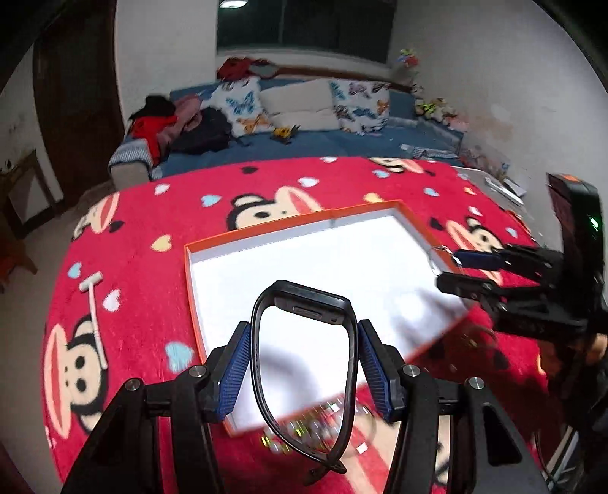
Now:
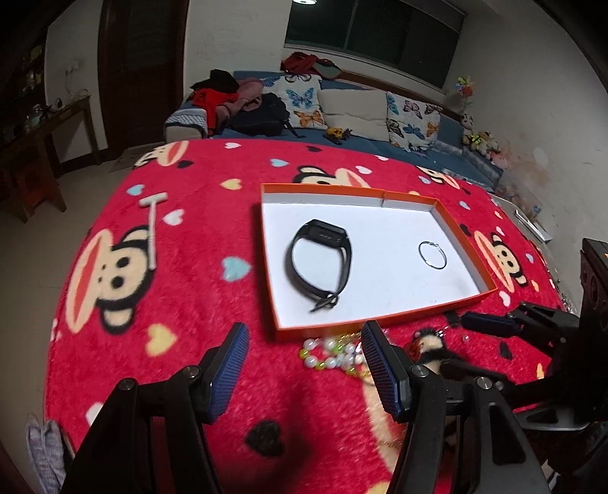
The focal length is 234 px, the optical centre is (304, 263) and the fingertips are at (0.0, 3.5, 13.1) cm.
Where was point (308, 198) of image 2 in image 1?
[244, 244]
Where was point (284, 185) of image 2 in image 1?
[211, 239]
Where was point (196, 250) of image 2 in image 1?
[139, 339]
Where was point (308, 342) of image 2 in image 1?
[268, 429]
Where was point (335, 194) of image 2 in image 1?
[274, 230]
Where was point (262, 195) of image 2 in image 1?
[189, 257]
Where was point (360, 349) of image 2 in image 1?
[326, 421]
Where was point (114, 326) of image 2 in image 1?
[92, 430]
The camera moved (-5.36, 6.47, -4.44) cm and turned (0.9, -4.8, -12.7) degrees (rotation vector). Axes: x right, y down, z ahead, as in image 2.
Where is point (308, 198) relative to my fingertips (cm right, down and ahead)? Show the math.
In image 1: (244, 244)
Lens distortion: small
With the camera's turn undone = (244, 244) rotated by (-0.9, 4.8, 12.7) degrees = (270, 238)
Parallax in y = 238 - 198 = 40 px
Pixels from centre = 238 - 263 = -25 px
Depth = (focal length * move down - pixels from centre * move ahead) / parallax = (234 * 6.47 - (-25) * (-4.44)) / 40 = (1513.98 - 111) / 40 = 1402.98 / 40 = 35.1 cm
Right of the camera ~ 0.7 cm
Down from the camera ~ -9.9 cm
Offset = (right, down, depth) - fingertips = (0.7, -9.9, 35.1) - (0.0, 3.5, 13.1) = (0.7, -13.4, 22.0) cm
Would closing now pinch that exact spot? no
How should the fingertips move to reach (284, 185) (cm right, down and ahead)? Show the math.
In image 1: (211, 239)
Lens distortion: too large to triangulate
Estimated depth ~ 32.2 cm
Right of the camera ~ -2.8 cm
Down from the camera ~ -11.2 cm
Offset = (right, down, depth) - fingertips = (-2.8, -11.2, 32.2) - (0.0, 3.5, 13.1) = (-2.8, -14.7, 19.1) cm
Would closing now pinch that exact spot? no
